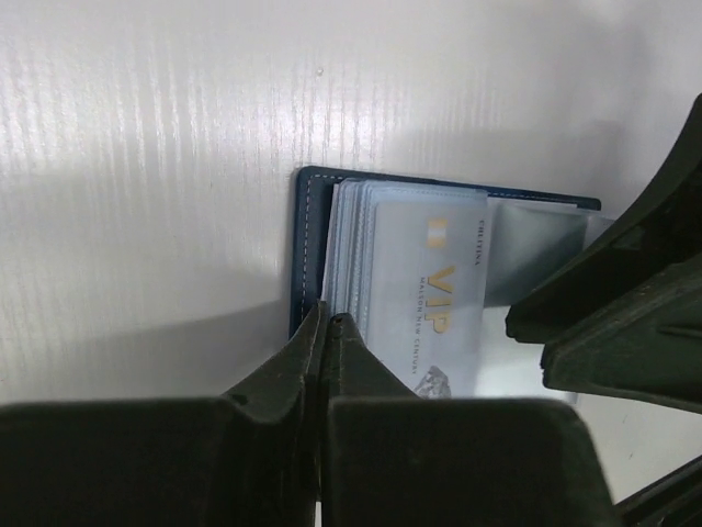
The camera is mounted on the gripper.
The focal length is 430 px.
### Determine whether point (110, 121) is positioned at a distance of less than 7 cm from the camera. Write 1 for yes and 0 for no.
0

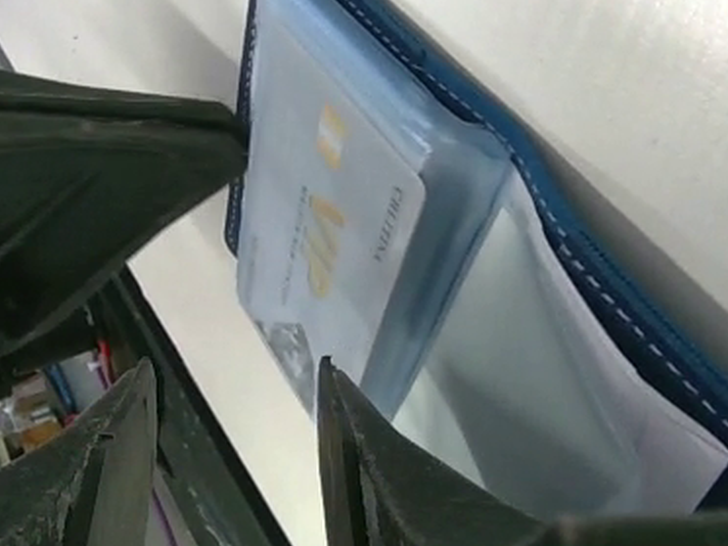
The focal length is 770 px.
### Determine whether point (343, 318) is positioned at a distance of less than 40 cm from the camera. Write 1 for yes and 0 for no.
1

